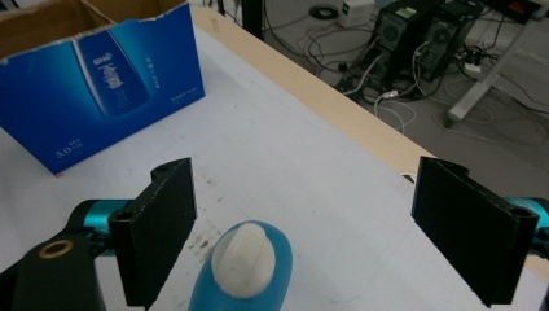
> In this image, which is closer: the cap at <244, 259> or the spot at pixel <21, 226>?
cap at <244, 259>
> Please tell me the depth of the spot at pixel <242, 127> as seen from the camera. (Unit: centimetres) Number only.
44.6
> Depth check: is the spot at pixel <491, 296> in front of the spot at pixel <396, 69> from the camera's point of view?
Yes
